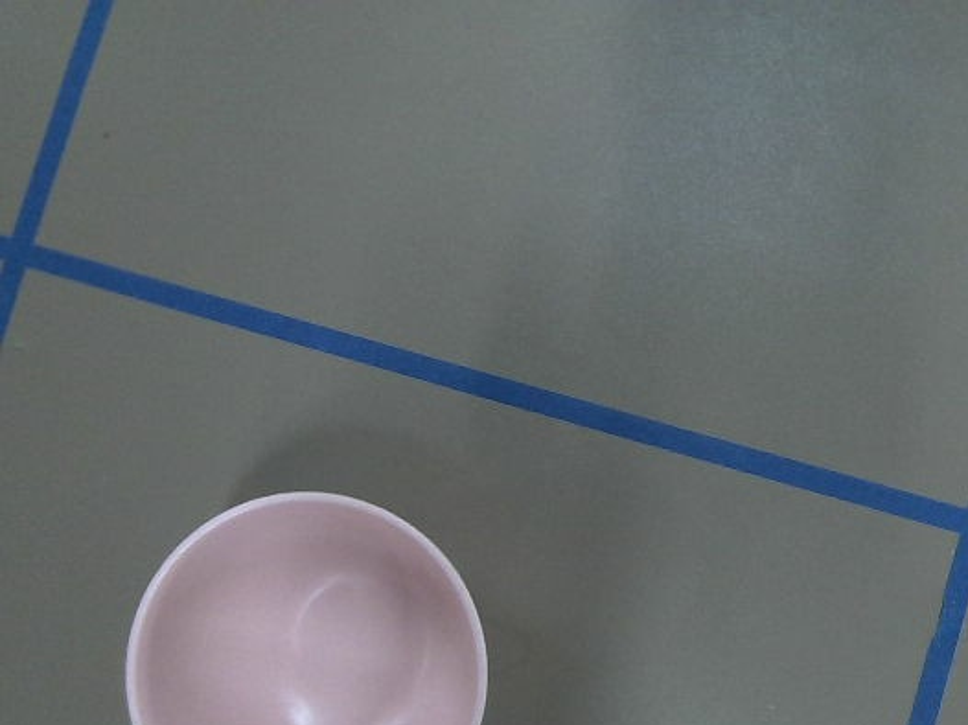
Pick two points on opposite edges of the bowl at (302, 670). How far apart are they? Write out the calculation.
True size ≈ 11.9 cm
Edges: (126, 677), (486, 677)
Size in pixels = 486 − 126 = 360 px
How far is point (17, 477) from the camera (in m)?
0.350
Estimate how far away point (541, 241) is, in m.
0.351
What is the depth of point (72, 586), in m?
0.347
